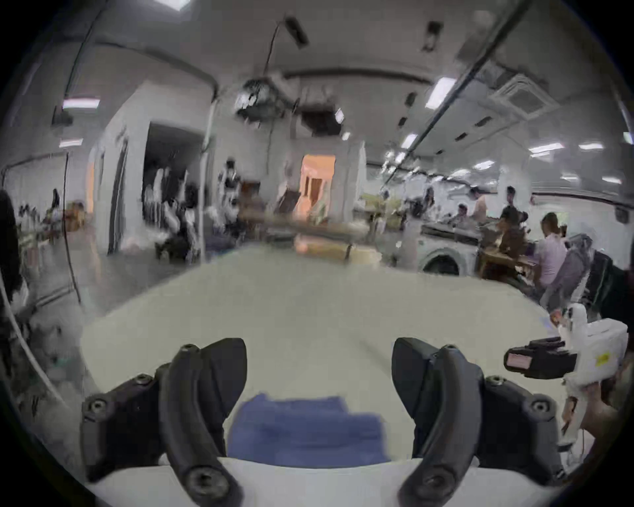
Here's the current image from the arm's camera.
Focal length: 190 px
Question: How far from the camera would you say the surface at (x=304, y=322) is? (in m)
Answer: Roughly 0.495 m

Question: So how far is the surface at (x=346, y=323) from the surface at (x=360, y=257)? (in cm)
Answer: Roughly 129.2 cm

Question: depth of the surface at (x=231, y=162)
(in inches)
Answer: Roughly 119.0 in

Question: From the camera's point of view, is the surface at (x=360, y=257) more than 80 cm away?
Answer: Yes

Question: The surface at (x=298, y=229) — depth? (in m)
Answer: Roughly 1.296 m

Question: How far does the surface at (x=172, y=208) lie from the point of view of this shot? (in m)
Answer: Roughly 2.050 m

